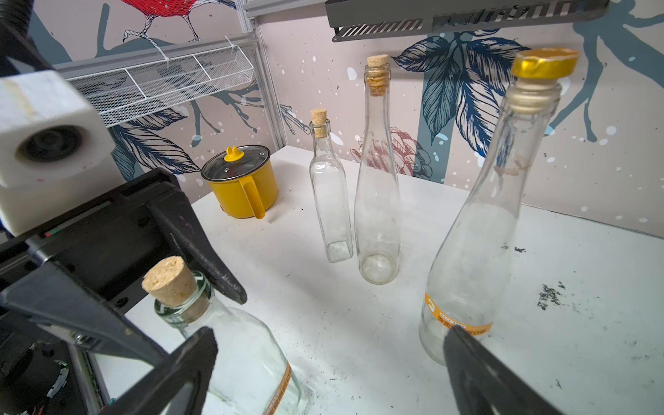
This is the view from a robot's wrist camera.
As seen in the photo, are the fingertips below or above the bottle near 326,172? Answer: Below.
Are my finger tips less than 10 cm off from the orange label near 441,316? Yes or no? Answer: No.
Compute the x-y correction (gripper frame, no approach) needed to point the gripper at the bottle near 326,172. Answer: 0.9 cm left, 3.1 cm down.
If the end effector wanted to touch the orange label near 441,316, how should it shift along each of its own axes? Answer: 12.2 cm right, 13.0 cm down, 11.8 cm forward.
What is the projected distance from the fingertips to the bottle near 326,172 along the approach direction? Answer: 28.3 cm.
